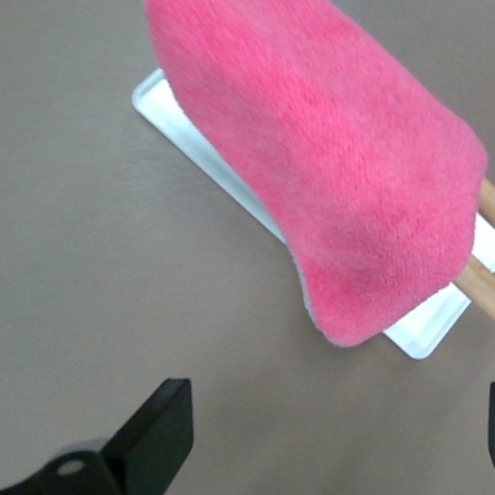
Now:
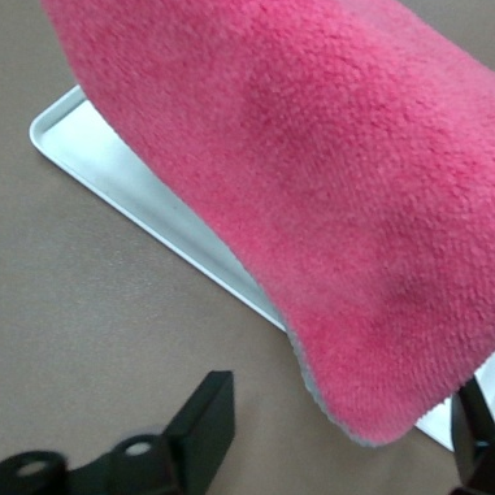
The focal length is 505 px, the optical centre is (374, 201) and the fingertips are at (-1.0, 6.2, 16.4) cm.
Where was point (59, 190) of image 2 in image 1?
[150, 139]
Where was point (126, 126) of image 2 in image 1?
[205, 129]
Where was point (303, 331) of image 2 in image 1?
[306, 271]
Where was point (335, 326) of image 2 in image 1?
[325, 274]
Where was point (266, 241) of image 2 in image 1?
[287, 215]
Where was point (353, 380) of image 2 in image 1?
[331, 308]
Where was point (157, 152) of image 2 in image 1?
[223, 146]
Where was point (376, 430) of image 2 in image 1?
[342, 339]
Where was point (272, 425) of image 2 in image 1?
[285, 318]
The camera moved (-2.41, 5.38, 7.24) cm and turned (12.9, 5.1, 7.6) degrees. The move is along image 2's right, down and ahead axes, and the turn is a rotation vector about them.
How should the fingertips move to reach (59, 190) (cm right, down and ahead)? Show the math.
Match in image 1: (150, 139)
Lens distortion: small
Without the rotation = (150, 139) rotated by (-12.9, -5.1, -7.6) degrees = (94, 288)
Parallax in y = 288 − 190 = 98 px
Pixels from centre = 288 − 201 = 87 px
Depth = (focal length × move down − pixels from centre × move ahead) / parallax = (505 × 5.38 − 87 × 7.24) / 98 = (2716.9 − 629.88) / 98 = 2087.02 / 98 = 21.3 cm
Right of the camera = (x − centre x) × depth / focal length = (59 − 374) × 21.3 / 505 = -13.3 cm
Down from the camera = (y − centre y) × depth / focal length = (190 − 201) × 21.3 / 505 = -0.5 cm
Offset = (right, down, depth) − fingertips = (-13.3, -0.5, 21.3) − (-1.0, 6.2, 16.4) = (-12.3, -6.7, 4.9) cm
Between the fingers? no
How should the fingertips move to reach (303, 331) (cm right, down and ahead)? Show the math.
Match in image 1: (306, 271)
Lens distortion: small
Without the rotation = (306, 271) rotated by (-12.9, -5.1, -7.6) degrees = (272, 407)
Parallax in y = 407 − 331 = 76 px
Pixels from centre = 407 − 201 = 206 px
Depth = (focal length × move down − pixels from centre × move ahead) / parallax = (505 × 5.38 − 206 × 7.24) / 76 = (2716.9 − 1491.44) / 76 = 1225.46 / 76 = 16.1 cm
Right of the camera = (x − centre x) × depth / focal length = (303 − 374) × 16.1 / 505 = -2.3 cm
Down from the camera = (y − centre y) × depth / focal length = (331 − 201) × 16.1 / 505 = 4.1 cm
Offset = (right, down, depth) − fingertips = (-2.3, 4.1, 16.1) − (-1.0, 6.2, 16.4) = (-1.3, -2.1, -0.3) cm
Between the fingers? no
